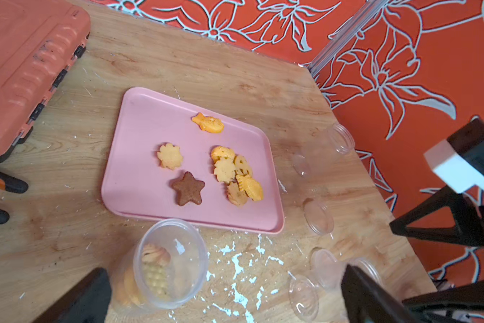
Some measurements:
tool tip to the tray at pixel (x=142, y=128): 34.2 cm.
